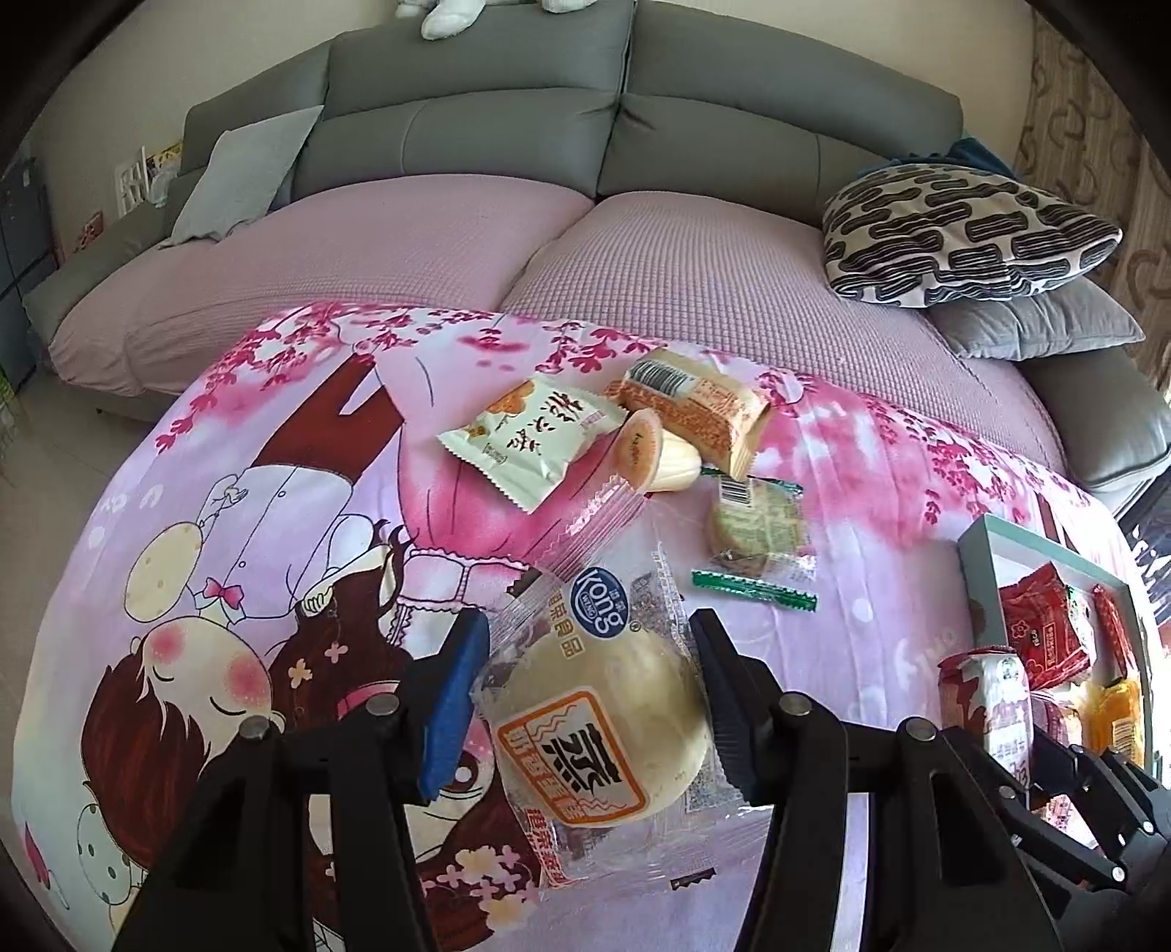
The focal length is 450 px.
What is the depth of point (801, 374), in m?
0.32
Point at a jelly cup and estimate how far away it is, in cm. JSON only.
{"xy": [659, 454], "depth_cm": 21.0}
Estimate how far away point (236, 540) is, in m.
0.18
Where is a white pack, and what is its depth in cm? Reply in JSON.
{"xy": [527, 440], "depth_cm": 22.9}
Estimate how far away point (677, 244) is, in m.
0.46
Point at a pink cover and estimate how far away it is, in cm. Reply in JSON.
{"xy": [659, 264], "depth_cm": 41.5}
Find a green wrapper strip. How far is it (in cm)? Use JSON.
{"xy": [753, 590], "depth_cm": 19.8}
